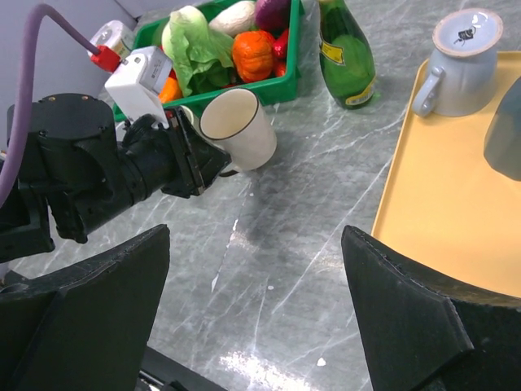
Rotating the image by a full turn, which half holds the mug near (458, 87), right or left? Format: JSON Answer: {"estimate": "right"}
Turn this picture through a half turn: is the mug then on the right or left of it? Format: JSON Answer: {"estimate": "left"}
